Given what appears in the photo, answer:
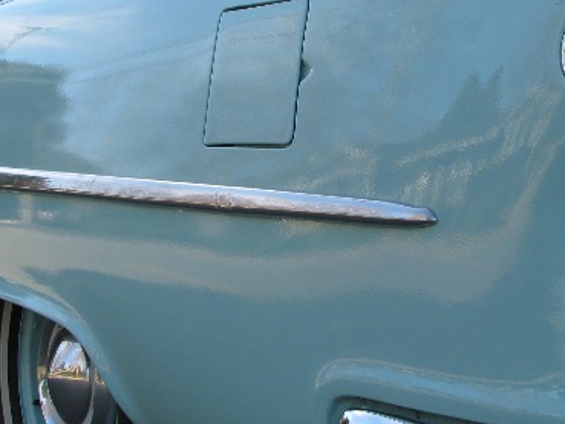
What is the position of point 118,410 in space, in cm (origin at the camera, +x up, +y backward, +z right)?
(-43, -196, -35)

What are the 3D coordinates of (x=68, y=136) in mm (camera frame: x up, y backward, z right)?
(153, -1848, -438)

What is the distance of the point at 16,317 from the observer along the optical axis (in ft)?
7.66

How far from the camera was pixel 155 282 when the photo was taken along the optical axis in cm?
163

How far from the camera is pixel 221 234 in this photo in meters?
1.51

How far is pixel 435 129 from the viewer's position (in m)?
1.28

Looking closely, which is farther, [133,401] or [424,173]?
[133,401]

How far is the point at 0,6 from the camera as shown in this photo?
231 cm

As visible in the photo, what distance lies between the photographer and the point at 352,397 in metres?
1.35

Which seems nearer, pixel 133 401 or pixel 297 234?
pixel 297 234

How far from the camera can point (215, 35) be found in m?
1.57

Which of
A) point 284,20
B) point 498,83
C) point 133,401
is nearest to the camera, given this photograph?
point 498,83

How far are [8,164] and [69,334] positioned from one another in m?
0.42

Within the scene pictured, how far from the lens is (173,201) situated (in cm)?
158

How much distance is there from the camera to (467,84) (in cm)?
127

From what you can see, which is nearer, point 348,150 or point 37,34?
point 348,150

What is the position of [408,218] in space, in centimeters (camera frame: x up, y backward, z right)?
(-1, -128, 17)

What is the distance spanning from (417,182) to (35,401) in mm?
1483

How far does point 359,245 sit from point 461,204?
0.16m

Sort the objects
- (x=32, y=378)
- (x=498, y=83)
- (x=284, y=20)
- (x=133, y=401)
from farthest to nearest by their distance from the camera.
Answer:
(x=32, y=378)
(x=133, y=401)
(x=284, y=20)
(x=498, y=83)

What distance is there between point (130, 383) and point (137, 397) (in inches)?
1.1

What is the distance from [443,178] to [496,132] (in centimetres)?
9

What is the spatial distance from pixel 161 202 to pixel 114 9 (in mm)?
474
